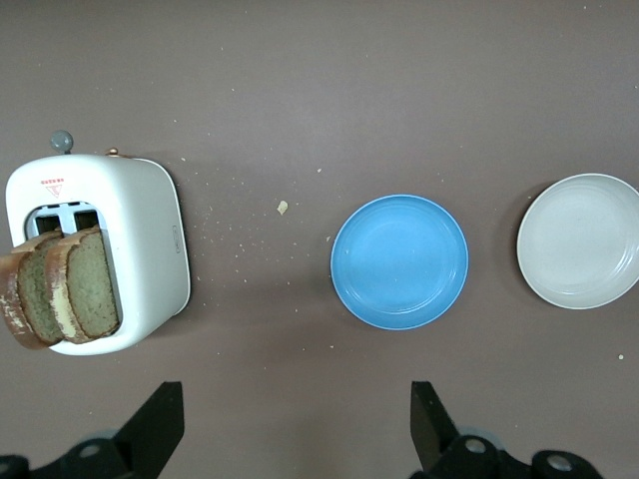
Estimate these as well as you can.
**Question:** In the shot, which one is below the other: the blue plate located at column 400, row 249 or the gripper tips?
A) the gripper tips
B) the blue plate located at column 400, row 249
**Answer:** A)

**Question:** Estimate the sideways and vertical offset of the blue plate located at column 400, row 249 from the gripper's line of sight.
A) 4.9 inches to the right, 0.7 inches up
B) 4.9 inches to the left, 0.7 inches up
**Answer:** A)

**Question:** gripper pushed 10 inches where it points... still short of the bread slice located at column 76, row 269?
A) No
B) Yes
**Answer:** A)

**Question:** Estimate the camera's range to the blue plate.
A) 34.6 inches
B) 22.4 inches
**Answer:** B)

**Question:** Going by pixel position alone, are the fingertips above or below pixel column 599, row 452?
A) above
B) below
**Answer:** A)

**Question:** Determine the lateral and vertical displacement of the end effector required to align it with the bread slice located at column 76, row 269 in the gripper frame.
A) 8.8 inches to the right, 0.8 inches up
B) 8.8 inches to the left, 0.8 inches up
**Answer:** B)

